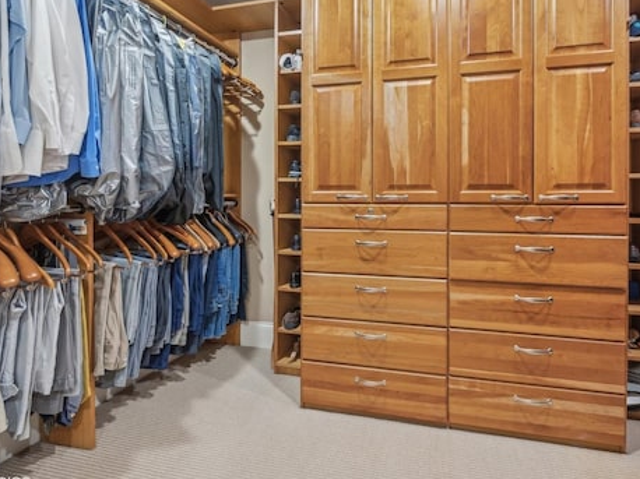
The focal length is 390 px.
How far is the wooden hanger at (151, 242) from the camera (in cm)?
202.9
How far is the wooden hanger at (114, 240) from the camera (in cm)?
188.5
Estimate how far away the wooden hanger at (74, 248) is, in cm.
159.1
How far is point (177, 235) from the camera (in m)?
2.207
